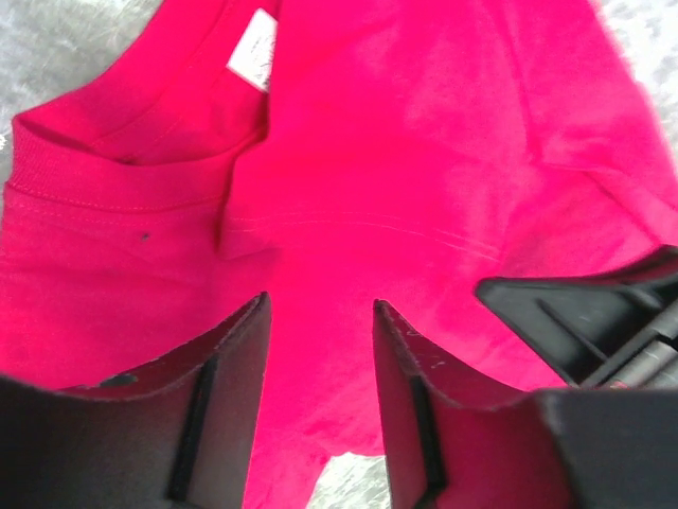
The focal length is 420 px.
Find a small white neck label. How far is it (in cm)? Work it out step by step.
Pixel: (250, 63)
Edge pixels: (245, 79), (277, 23)
Apparent span = √((277 - 245)² + (79 - 23)²) = 64 px
Physical span ≈ 2.5 cm
Distance = focal length · physical span / apparent span = 420 · 2.5 / 64 = 16.4 cm
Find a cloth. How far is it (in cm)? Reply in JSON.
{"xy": [434, 147], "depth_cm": 22.9}
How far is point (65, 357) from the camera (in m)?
0.179
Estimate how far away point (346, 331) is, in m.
0.271
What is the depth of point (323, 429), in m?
0.303
